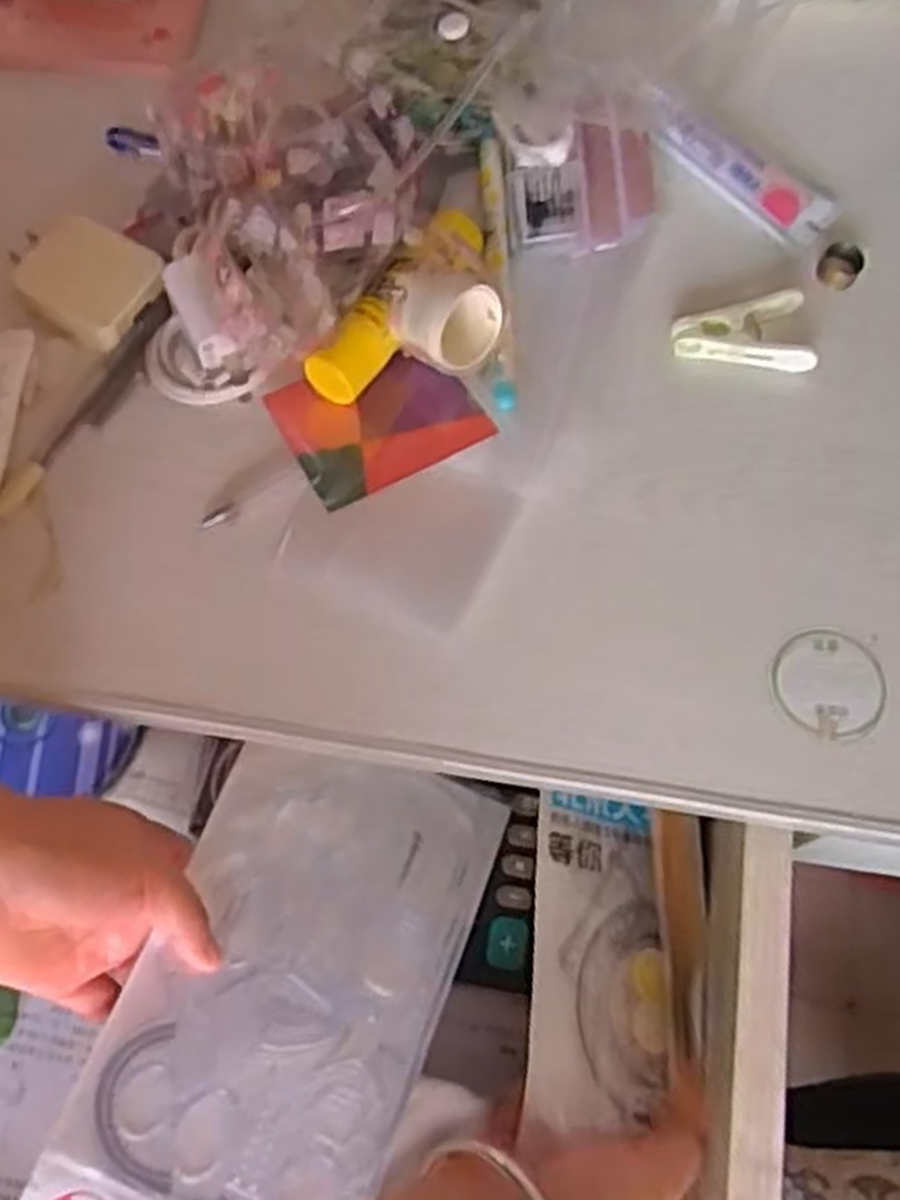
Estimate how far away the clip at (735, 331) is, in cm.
44.5
